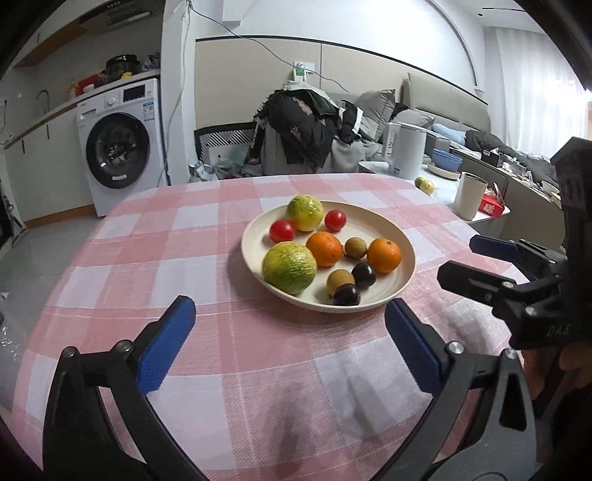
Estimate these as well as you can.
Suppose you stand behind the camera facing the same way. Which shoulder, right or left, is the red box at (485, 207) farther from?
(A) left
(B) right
A
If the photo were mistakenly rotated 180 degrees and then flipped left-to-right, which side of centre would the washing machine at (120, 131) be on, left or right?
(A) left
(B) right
A
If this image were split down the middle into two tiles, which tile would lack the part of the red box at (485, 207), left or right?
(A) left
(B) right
A
